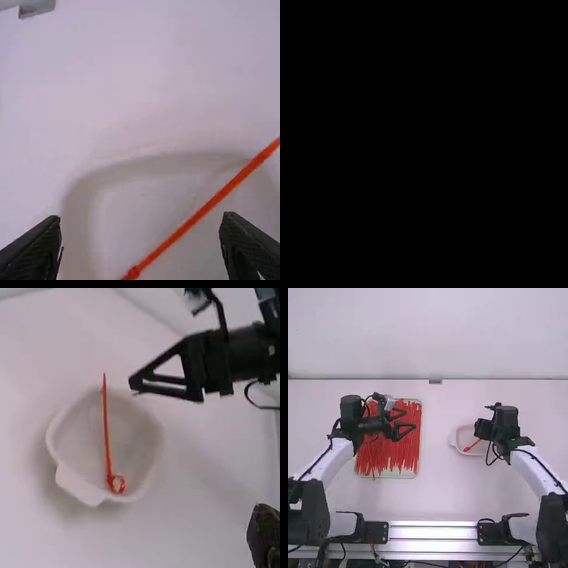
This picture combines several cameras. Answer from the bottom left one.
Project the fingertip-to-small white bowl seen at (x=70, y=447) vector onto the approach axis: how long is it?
27.7 cm
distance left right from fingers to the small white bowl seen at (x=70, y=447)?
left: 4.2 cm
